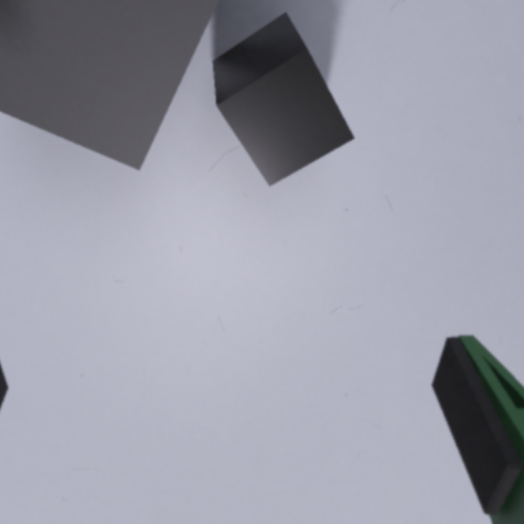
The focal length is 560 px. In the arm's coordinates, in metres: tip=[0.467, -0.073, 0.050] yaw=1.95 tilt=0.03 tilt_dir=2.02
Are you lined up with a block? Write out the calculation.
Block: pixel (279, 101)
Where the gripper would land: (207, 118)
Gap right in the image ≈ 0.022 m
Gap up in the image ≈ 0.022 m
Image right, in the arm's axes = (cos(yaw), sin(yaw)) = (cos(1.95), sin(1.95)) = (-0.370, 0.929)
Image up, in the arm's axes = (-sin(yaw), cos(yaw)) = (-0.929, -0.370)
Move = gap right × image right + gap up × image up = 0.022 × (-0.370, 0.929) + 0.022 × (-0.929, -0.370) = (-0.029, 0.012) m
New position = tip + move = (0.467, -0.073) + (-0.029, 0.012) = (0.438, -0.061) m
Distance to move = √((-0.029)² + 0.012²) = 0.031 m
Lined up (within 0.02 m)? 0.031 ≥ 0.02, so no
